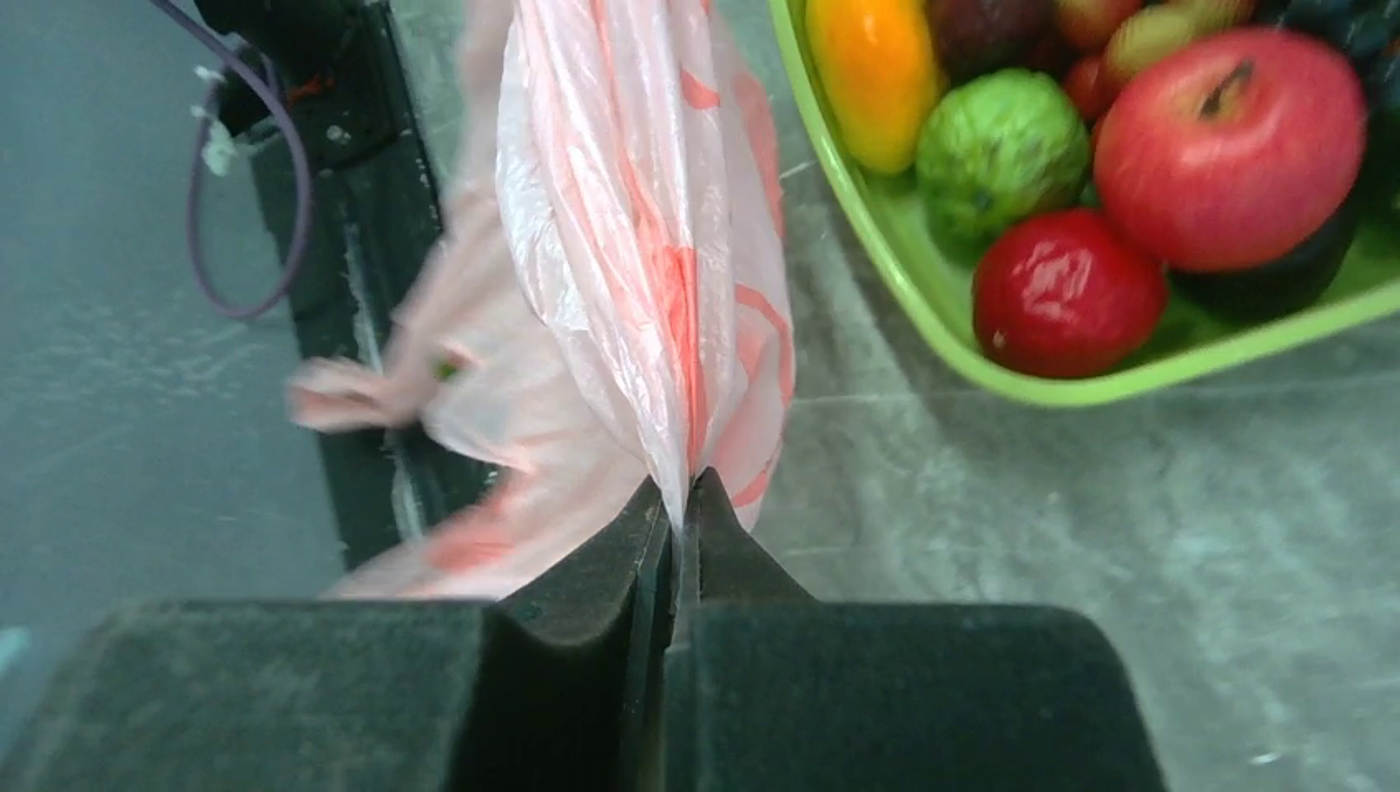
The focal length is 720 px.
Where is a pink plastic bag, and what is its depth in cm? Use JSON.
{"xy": [626, 248], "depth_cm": 13.8}
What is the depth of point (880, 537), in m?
0.349
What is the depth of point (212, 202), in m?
0.508
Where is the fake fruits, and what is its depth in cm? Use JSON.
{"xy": [1156, 149], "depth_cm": 24.3}
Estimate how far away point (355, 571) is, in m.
0.419
